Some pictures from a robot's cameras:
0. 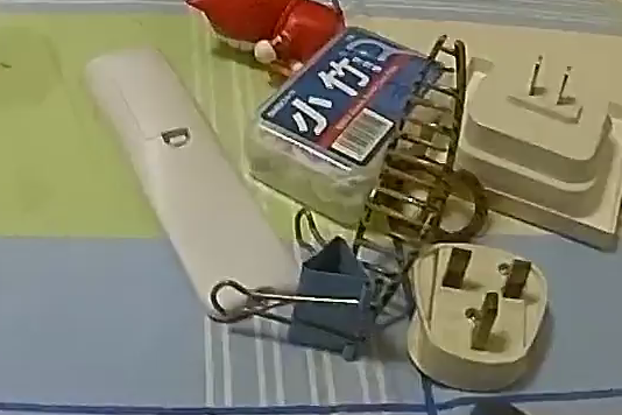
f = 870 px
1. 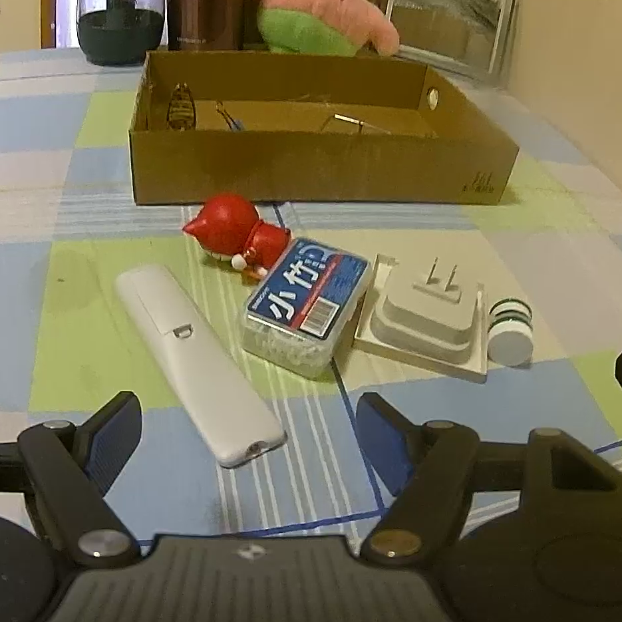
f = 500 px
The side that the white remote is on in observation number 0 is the left.
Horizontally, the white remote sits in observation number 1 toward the left.
